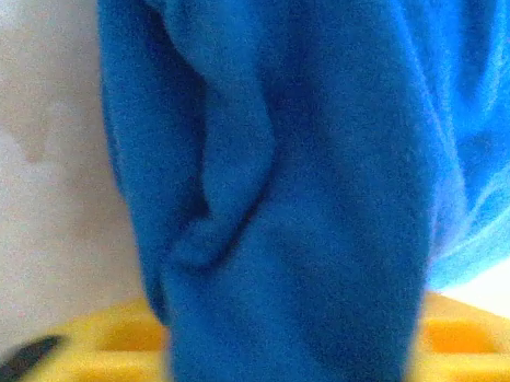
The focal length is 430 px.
Operator: In gripper terms, how much left/right and up/down until the tool tip points at the blue cloth at [350, 73] in m? No need to be exact.
Robot: 0.01 right, 0.05 up
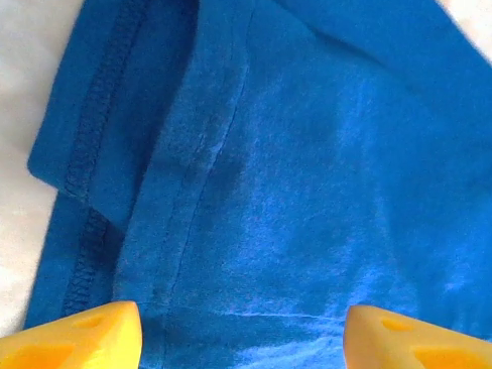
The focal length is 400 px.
Operator: In gripper terms, how much left/right and up/down until the tool tip points at the blue cloth at [278, 145] in m? No need to be exact.
Robot: 0.01 right, 0.02 up
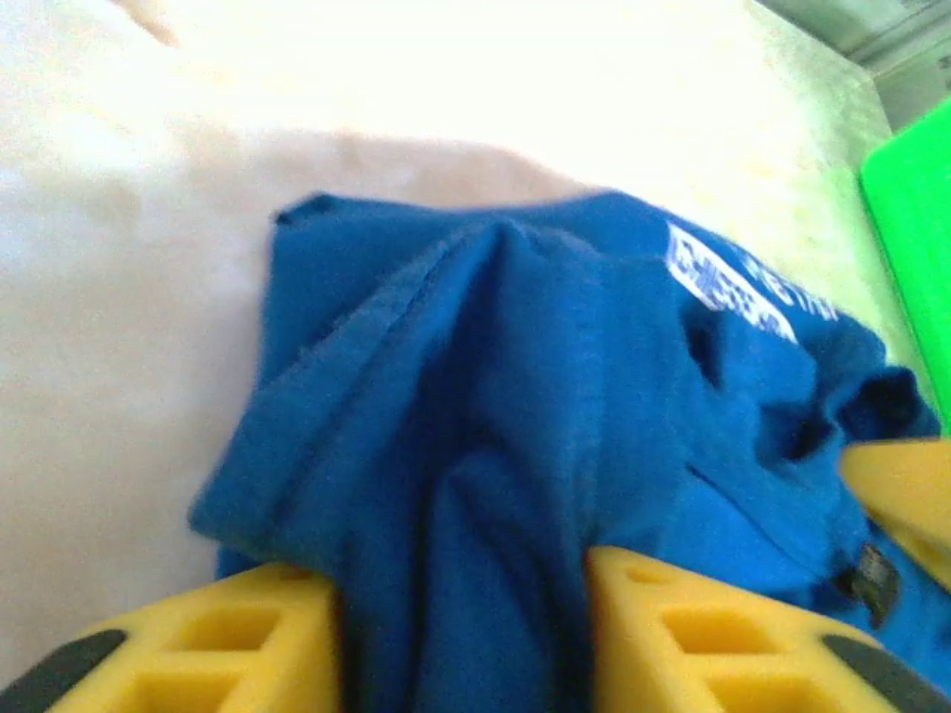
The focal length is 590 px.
Operator: In gripper terms, how much left/right and up/down until the tool tip points at the green basket at [907, 177] in m? No need to be exact.
Robot: 0.27 right, 0.02 up
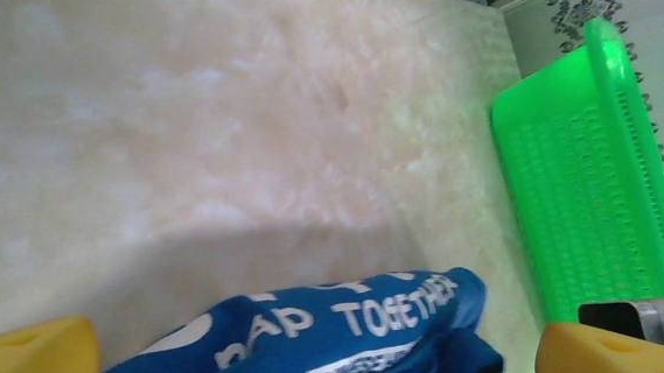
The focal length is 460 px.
Operator: In gripper terms, how much left/right and up/down until the tool tip points at the blue cloth at [376, 364] in m? No need to be exact.
Robot: 0.02 right, 0.06 down
